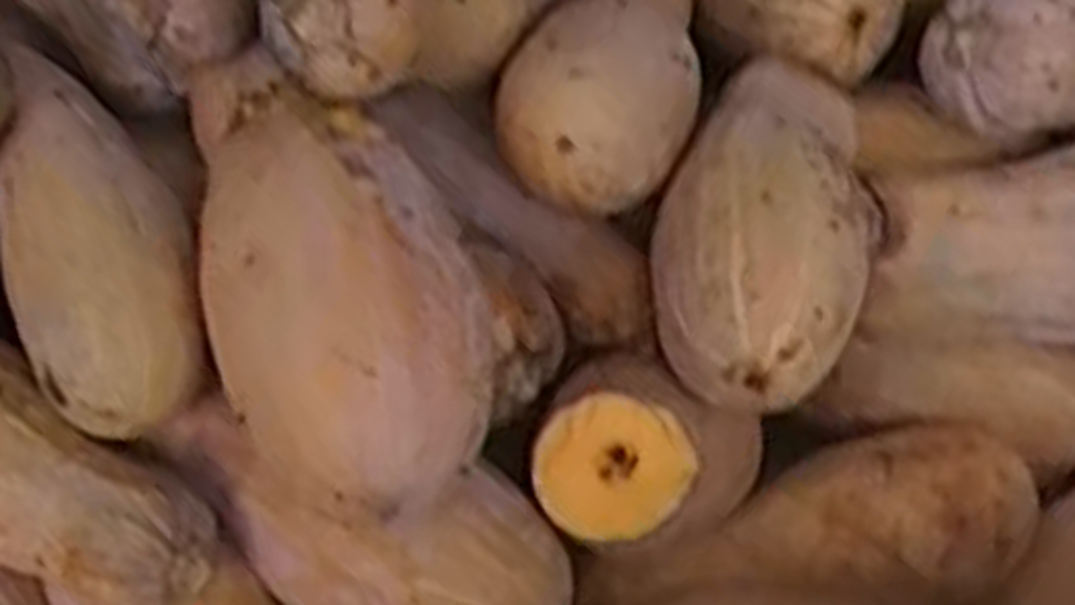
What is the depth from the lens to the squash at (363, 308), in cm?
86.0
